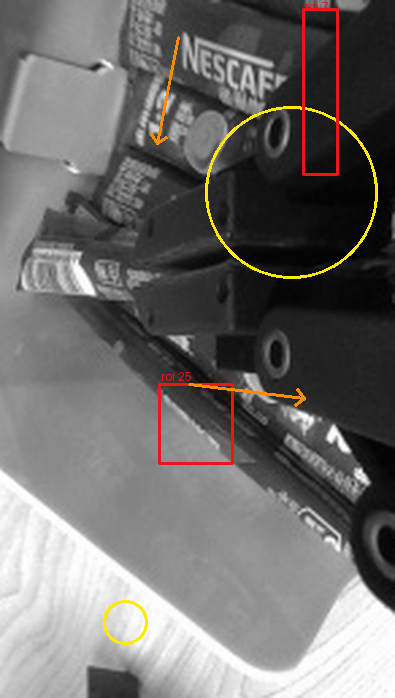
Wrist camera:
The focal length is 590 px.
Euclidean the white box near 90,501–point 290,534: 4.8 centimetres
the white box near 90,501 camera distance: 12.6 centimetres
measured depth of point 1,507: 30.0 centimetres
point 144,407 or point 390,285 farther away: point 144,407
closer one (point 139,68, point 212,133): point 212,133
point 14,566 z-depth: 30.4 centimetres
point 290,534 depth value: 14.0 centimetres
